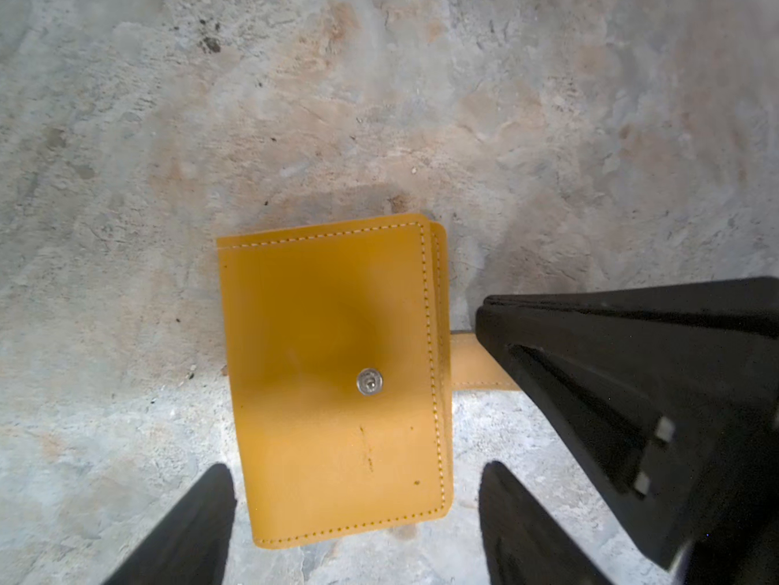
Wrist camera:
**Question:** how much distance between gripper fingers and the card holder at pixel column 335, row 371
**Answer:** around 35 millimetres

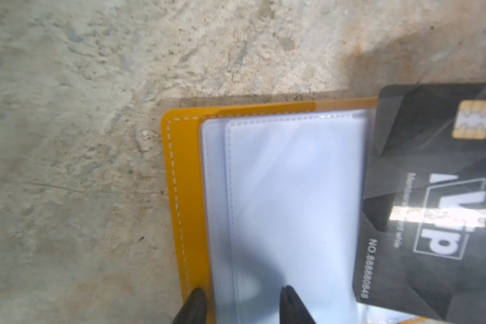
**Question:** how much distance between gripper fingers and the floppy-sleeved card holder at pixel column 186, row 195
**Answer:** around 46 millimetres

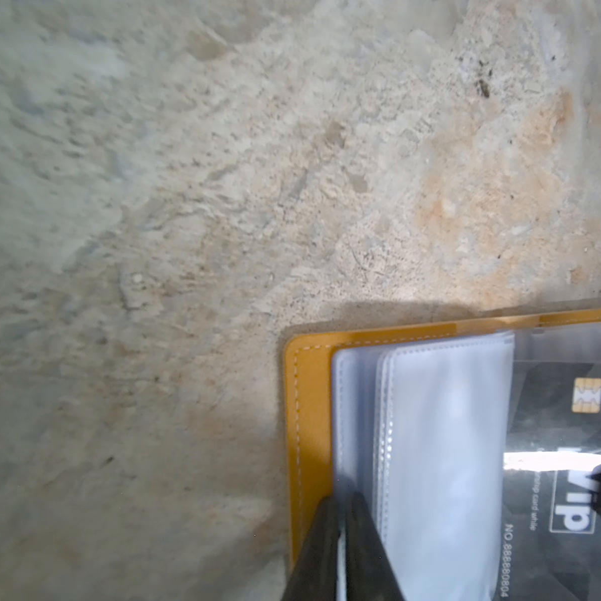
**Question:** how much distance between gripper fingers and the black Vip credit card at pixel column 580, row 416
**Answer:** around 87 millimetres

